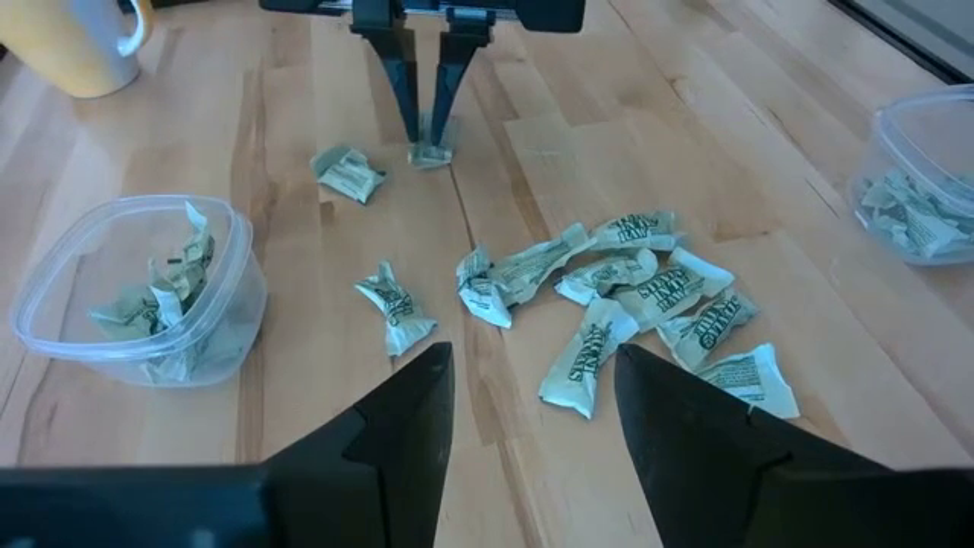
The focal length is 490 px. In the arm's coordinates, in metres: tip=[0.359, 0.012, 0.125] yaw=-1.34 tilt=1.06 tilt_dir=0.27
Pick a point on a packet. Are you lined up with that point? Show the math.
Packet: at (611, 328)
Where the gripper would land, going straight down: (541, 515)
Offset right in the picture ≈ 0.038 m
Offset up in the picture ≈ 0.080 m
Picture right, in the arm's axes = (cos(yaw), sin(yaw)) = (cos(-1.34), sin(-1.34)) = (0.229, -0.973)
Picture up, in the arm's axes = (-sin(yaw), cos(yaw)) = (0.973, 0.229)
Move = offset right × picture right + offset up × picture up = 0.038 × (0.229, -0.973) + 0.080 × (0.973, 0.229) = (0.087, -0.019) m
Goal = tip + move = (0.359, 0.012) + (0.087, -0.019) = (0.446, -0.007) m
Length of the move = √(0.087² + (-0.019)²) = 0.089 m
Lined up (within 0.02 m)? 0.089 ≥ 0.02, so no
